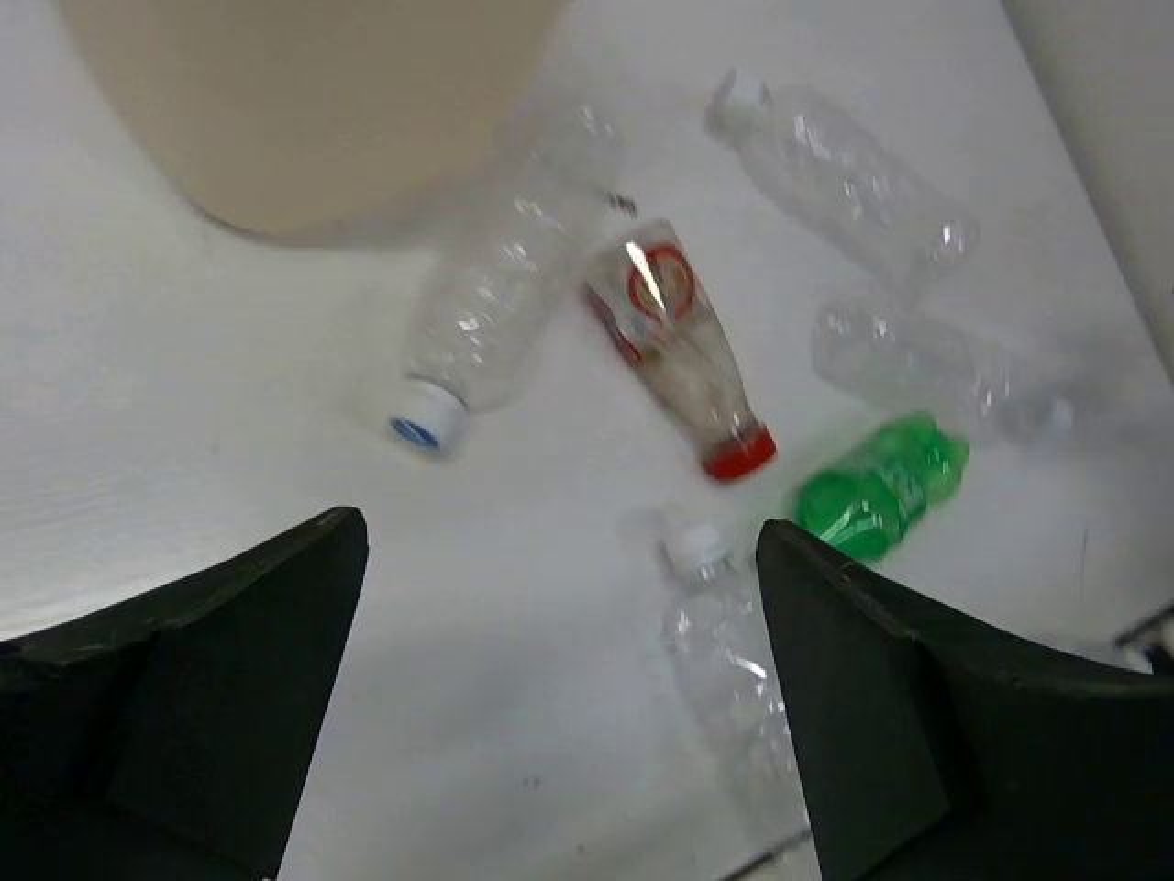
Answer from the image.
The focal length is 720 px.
**Knock the colourless plastic bottle at [496, 285] into the green bottle at [863, 503]: which way does the green bottle at [863, 503] go on camera, right or left?
a) right b) left**
a)

**Reading the image line by line, starting at the top like a page of text, which of the green bottle at [863, 503] or the colourless plastic bottle at [496, 285] comes later?
a) the colourless plastic bottle b) the green bottle**
b)

**Turning the photo upside down by flipping it top to bottom, on which side would the green bottle at [863, 503] appear, left or right?
a) left b) right**
b)

